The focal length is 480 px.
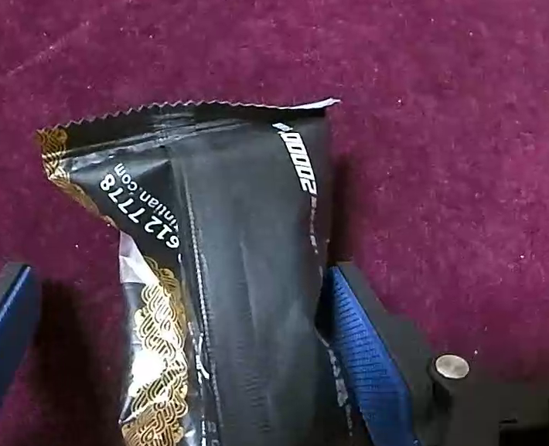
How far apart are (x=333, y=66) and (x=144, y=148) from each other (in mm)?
87

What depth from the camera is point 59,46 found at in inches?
5.89

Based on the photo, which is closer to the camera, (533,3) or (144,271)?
(144,271)

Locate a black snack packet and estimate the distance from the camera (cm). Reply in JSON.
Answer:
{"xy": [226, 322], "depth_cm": 9.1}

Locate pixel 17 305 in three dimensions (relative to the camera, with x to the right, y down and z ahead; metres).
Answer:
(-0.054, 0.020, 0.092)

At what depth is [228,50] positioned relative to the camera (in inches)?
6.24

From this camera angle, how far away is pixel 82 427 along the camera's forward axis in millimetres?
102

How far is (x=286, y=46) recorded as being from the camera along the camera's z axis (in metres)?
0.163

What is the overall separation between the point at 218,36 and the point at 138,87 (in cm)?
3.7

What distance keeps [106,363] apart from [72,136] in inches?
2.23

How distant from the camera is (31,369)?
10.6cm

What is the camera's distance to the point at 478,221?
143 millimetres

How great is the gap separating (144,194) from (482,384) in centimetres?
7.9

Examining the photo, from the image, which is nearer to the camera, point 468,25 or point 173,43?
point 173,43

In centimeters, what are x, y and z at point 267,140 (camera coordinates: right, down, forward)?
(-0.2, -1.9, 10.9)

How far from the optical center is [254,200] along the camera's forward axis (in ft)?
0.335

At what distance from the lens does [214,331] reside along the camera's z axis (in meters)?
0.090

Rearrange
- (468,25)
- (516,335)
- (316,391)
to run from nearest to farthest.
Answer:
(316,391), (516,335), (468,25)
